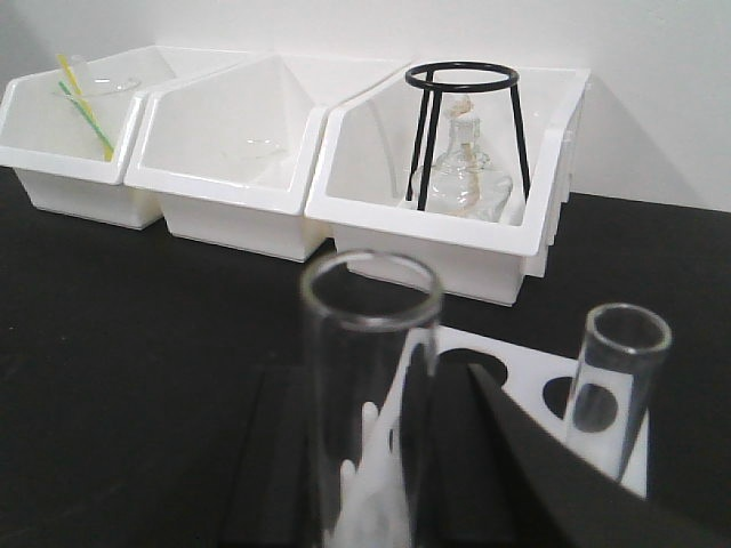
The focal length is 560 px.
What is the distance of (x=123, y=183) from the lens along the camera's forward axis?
447mm

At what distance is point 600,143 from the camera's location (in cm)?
51.1

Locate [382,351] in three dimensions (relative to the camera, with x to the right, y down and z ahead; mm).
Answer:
(2, 14, 83)

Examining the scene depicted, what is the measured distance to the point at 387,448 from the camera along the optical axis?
0.299ft

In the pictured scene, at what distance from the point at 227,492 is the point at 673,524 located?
5.3cm

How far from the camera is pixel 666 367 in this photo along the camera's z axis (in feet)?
1.064

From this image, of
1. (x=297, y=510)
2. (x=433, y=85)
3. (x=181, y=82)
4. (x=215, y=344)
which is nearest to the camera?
(x=297, y=510)

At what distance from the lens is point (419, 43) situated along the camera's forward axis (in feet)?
1.751

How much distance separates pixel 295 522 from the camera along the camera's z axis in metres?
0.071

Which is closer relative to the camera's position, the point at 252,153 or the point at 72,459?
the point at 72,459

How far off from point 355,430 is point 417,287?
0.027 metres

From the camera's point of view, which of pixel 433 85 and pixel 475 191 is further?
pixel 475 191

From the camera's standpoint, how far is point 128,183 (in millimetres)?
437

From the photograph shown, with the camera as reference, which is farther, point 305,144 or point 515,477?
point 305,144

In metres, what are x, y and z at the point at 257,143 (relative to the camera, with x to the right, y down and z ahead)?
(-0.108, -0.112, 0.566)

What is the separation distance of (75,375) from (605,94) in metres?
0.457

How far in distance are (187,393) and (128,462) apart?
4.9 centimetres

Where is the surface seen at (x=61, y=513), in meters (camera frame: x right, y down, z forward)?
(-0.133, 0.113, 0.249)

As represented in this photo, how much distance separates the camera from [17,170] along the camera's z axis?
506 millimetres

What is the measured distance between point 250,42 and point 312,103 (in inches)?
3.69

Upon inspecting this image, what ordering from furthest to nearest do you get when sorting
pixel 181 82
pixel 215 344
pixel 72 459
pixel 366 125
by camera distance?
pixel 181 82, pixel 366 125, pixel 215 344, pixel 72 459

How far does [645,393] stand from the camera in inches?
5.09
